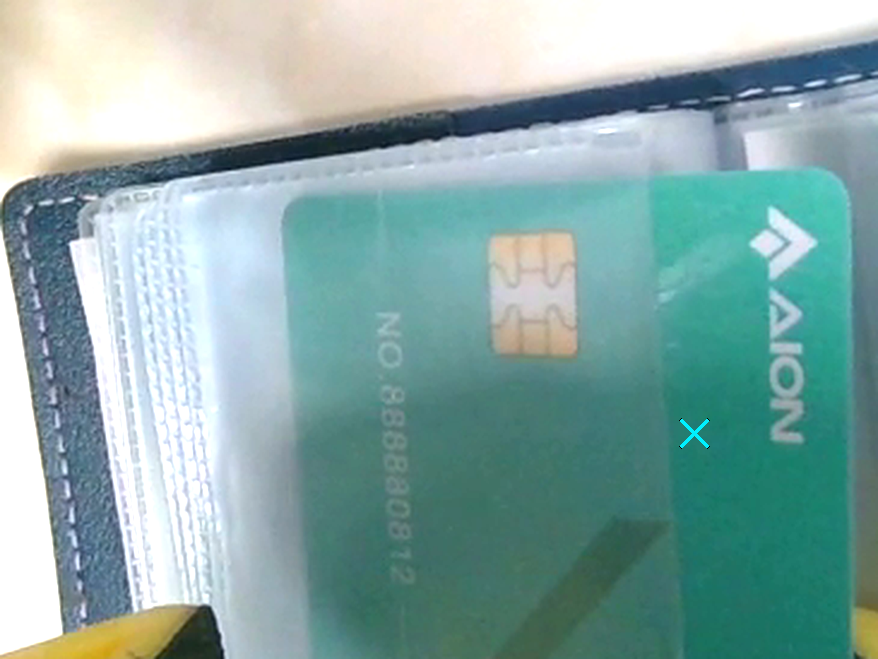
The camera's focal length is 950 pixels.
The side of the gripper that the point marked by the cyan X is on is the right.
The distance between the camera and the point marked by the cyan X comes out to 7 centimetres.
